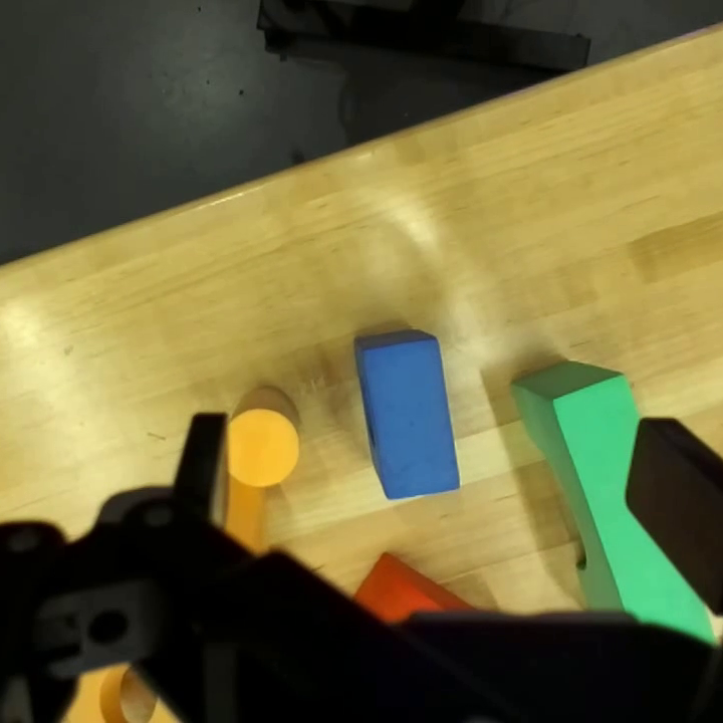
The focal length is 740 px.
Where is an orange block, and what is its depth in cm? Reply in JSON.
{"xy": [397, 593], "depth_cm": 40.6}
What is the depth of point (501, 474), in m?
0.43
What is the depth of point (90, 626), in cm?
11.1
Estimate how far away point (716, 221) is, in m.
0.41
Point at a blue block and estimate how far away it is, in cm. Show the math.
Position in the image: (397, 357)
Opposite edges: (366, 420), (448, 407)
Span in pixels = √((448 − 366)² + (420 − 407)²) = 83 px
True span ≈ 3.9 cm
Distance = focal length × true span / span in pixels = 740 × 3.9 / 83 = 34.8 cm
